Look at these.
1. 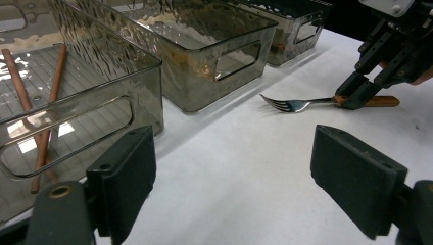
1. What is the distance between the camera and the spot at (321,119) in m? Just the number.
0.270
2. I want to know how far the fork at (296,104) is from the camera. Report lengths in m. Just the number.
0.280
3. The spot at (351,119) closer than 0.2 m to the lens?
No.
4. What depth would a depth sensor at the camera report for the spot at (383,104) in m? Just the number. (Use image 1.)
0.299
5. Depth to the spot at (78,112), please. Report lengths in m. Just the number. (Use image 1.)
0.144
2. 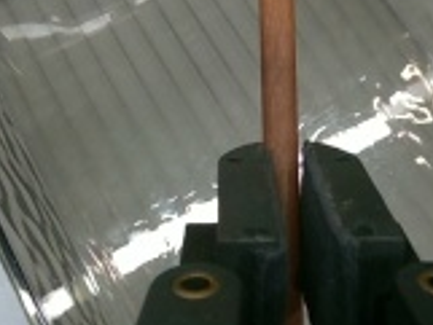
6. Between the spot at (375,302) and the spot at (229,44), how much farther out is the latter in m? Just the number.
0.151
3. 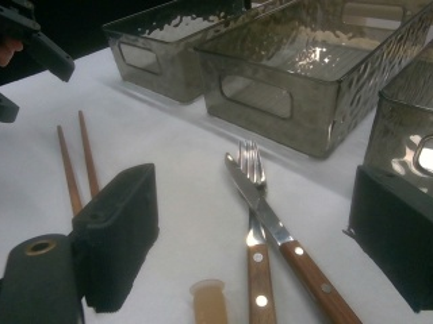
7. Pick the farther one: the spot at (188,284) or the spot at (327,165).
spot at (327,165)
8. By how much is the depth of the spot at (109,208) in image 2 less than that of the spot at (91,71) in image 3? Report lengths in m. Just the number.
0.277
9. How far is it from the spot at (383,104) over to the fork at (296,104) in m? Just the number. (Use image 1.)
0.127
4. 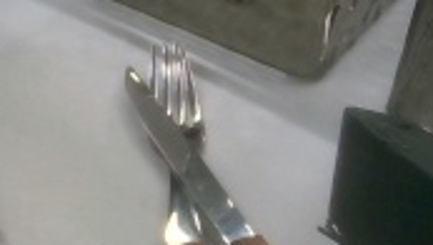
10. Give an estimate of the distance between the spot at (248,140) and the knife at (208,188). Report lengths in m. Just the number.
0.039
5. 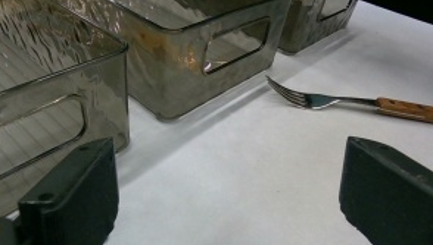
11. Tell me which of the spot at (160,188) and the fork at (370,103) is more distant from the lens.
fork at (370,103)
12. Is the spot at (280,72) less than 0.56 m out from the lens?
Yes.
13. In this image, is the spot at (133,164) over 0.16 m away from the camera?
Yes.
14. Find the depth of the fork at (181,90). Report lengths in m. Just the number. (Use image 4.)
0.259
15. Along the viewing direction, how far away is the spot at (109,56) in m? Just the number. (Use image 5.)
0.170
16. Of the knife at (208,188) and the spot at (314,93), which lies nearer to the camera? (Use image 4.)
knife at (208,188)
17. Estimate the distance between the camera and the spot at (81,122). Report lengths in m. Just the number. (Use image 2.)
0.217
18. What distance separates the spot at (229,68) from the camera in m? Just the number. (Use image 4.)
0.272
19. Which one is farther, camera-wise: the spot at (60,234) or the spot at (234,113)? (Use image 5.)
spot at (234,113)
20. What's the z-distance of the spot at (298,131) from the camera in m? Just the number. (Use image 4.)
0.243
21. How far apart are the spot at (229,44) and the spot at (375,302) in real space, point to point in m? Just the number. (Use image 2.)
0.164
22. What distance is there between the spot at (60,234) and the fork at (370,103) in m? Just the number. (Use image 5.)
0.288
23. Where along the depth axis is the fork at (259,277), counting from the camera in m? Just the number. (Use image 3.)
0.173
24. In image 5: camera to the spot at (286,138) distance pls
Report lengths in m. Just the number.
0.254
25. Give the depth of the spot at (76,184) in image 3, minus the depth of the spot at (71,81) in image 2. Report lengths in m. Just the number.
0.057
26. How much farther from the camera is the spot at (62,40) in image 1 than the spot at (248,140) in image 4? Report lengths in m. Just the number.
0.099
